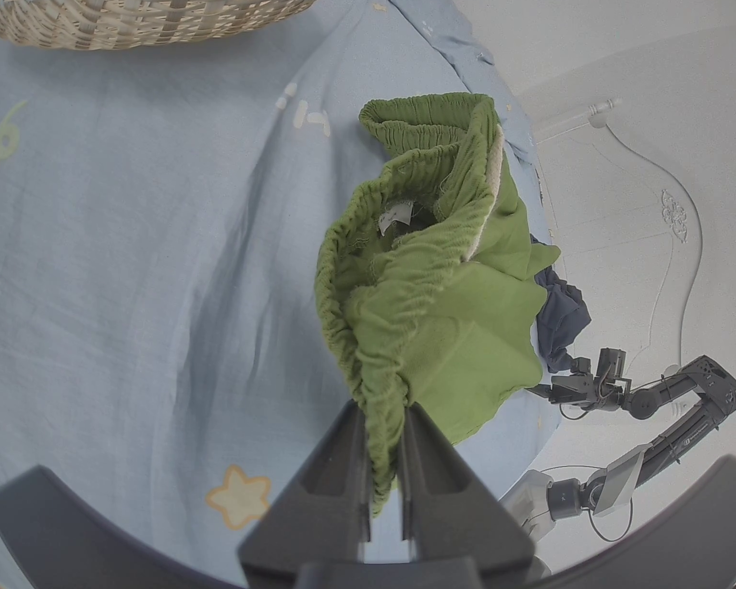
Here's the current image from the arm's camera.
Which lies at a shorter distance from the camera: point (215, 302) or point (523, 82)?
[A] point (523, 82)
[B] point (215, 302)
B
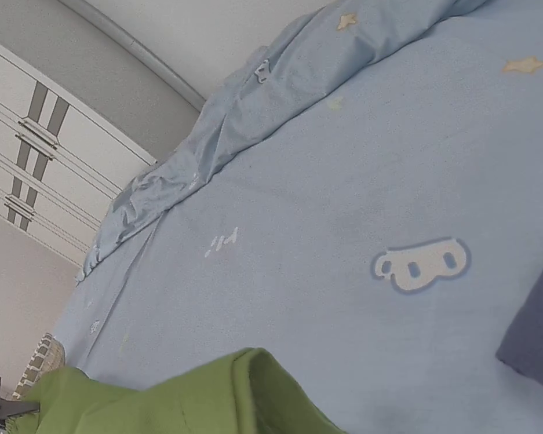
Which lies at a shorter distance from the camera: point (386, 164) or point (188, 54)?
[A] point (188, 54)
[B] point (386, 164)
B
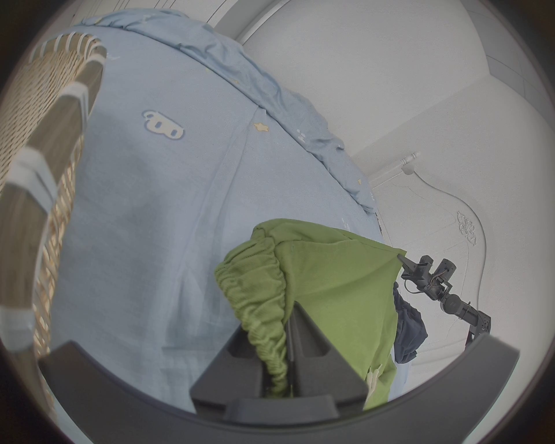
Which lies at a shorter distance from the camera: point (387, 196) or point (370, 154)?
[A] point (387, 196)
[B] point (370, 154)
A
